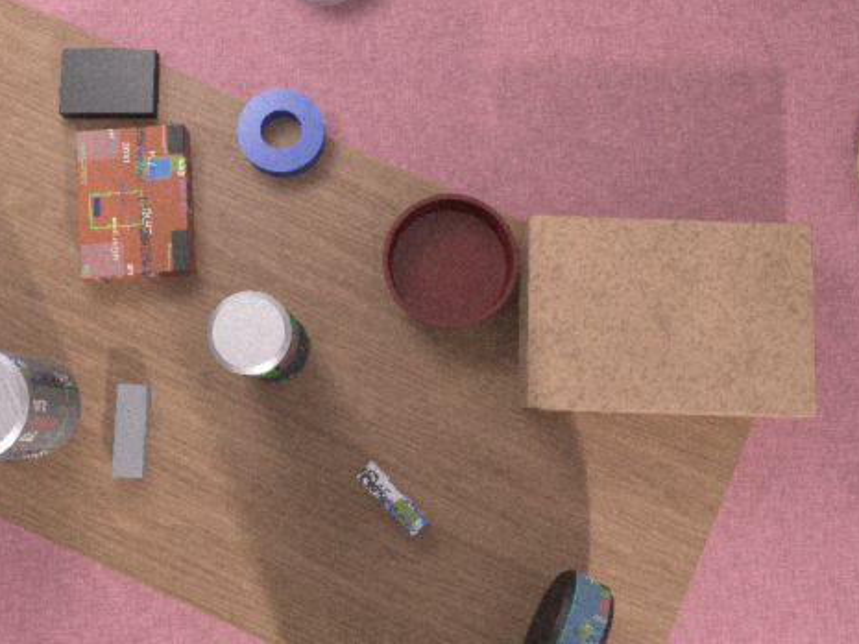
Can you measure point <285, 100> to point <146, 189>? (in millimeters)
approximately 125 millimeters
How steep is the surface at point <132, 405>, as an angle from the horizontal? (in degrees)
approximately 0°
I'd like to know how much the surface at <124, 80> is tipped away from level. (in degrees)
approximately 0°
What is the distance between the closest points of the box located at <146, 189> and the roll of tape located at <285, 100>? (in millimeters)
approximately 40 millimeters
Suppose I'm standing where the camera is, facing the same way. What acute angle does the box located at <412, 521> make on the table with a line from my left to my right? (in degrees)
approximately 46°
